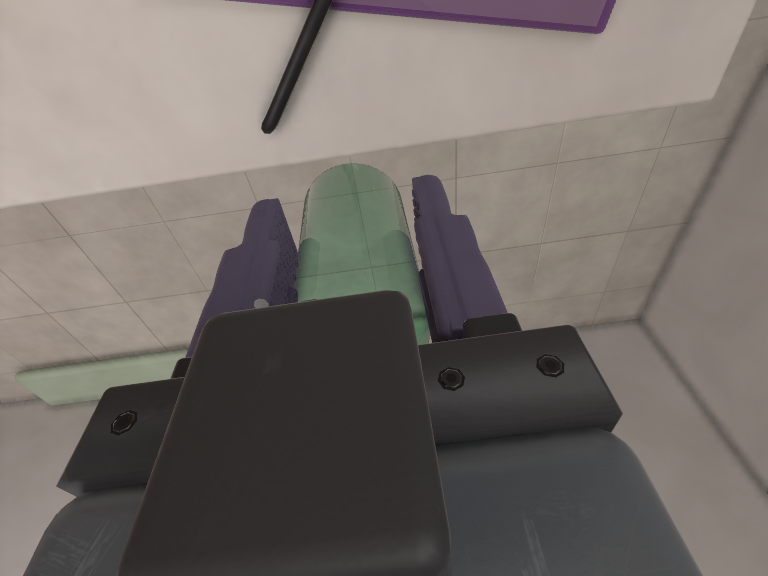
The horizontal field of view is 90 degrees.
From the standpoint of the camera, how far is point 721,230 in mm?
1194

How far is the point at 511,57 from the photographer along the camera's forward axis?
0.889ft

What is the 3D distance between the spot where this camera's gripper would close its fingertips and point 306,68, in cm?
17.2

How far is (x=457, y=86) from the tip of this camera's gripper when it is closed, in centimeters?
18.6

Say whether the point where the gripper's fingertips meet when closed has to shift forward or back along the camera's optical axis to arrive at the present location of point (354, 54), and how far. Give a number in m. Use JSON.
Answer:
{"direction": "forward", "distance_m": 0.108}

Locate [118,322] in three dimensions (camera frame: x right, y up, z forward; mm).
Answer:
(-1012, -132, 1469)

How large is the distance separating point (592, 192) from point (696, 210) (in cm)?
38.7

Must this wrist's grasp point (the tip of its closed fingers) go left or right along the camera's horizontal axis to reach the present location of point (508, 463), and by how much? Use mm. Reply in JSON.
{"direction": "right", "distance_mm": 32}

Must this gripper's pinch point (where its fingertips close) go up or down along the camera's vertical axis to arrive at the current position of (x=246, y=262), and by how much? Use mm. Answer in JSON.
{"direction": "down", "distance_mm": 20}

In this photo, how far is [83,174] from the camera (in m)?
0.307

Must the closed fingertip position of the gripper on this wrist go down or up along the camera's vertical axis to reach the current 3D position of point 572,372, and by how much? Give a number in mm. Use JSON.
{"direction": "down", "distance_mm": 43}

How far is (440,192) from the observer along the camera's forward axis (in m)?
0.134

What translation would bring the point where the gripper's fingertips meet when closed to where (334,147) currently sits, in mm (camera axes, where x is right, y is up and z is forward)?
(-26, 84, 151)

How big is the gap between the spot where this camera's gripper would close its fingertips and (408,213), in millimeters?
1092

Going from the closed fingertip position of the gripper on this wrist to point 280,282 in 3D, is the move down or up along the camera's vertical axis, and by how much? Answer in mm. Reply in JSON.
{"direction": "down", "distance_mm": 26}

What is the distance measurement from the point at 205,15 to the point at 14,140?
0.179 m

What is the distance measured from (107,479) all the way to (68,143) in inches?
12.92

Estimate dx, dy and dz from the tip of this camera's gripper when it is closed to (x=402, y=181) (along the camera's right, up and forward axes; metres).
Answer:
(0.068, 0.288, 0.990)

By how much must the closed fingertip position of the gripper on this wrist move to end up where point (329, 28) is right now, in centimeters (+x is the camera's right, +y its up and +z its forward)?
(-2.3, 14.1, 9.7)

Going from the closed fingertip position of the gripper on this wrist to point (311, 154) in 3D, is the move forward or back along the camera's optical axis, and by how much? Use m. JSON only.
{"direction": "forward", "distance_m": 0.154}
